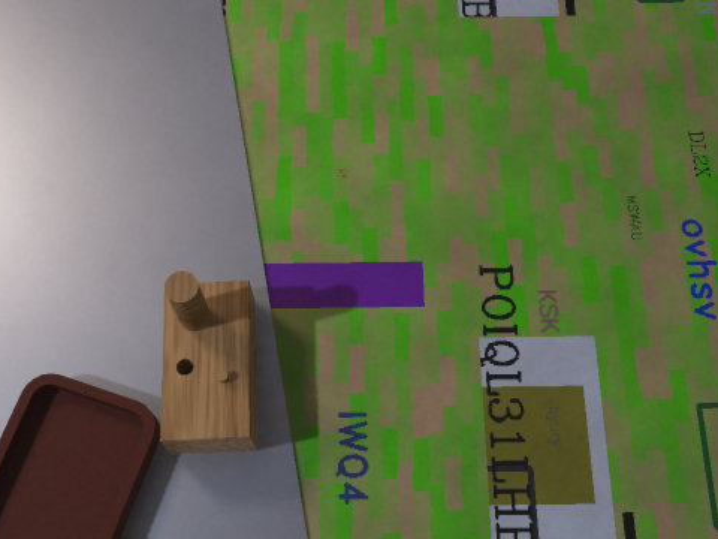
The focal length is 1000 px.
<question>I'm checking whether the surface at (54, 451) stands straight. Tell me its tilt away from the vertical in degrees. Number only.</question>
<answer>90</answer>
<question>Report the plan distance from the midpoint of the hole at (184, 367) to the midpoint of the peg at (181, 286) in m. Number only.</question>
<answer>0.032</answer>
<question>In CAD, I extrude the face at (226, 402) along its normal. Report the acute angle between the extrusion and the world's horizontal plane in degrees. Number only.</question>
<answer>90</answer>
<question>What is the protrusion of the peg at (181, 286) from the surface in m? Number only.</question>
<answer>0.051</answer>
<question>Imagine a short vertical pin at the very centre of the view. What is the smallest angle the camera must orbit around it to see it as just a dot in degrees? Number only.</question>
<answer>22</answer>
